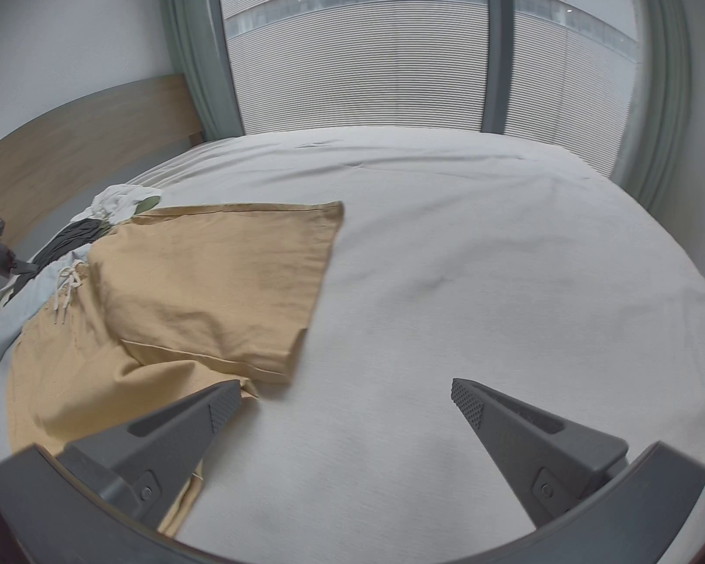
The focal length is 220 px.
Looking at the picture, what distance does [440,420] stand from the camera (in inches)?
4.38

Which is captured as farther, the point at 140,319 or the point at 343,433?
the point at 140,319

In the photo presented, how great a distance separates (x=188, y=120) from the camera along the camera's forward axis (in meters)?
0.92

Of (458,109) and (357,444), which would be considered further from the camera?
(458,109)

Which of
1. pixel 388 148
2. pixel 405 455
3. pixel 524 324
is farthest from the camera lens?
pixel 388 148

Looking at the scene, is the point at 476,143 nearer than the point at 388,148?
No

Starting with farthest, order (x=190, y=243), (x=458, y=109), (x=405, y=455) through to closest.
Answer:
(x=458, y=109) > (x=190, y=243) > (x=405, y=455)

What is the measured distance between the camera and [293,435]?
0.11m

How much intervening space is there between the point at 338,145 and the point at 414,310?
588mm

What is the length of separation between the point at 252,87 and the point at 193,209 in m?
1.17

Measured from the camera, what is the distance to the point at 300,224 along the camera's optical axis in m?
0.26

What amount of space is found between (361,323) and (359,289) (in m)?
0.03

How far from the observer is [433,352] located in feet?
0.47

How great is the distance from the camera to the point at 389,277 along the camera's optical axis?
195 millimetres

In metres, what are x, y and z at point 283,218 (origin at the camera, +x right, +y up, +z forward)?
(-0.087, 0.080, 0.270)

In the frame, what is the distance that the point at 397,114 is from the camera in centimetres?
91.6

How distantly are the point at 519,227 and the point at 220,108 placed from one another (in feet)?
4.82

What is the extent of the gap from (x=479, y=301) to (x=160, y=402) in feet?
0.79

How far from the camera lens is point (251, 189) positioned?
375 mm

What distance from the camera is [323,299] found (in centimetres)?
18.2

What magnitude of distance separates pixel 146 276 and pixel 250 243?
138 mm

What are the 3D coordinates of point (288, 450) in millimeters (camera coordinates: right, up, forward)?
(-34, -92, 104)

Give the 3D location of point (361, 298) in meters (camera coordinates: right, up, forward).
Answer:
(0.007, -0.013, 0.180)
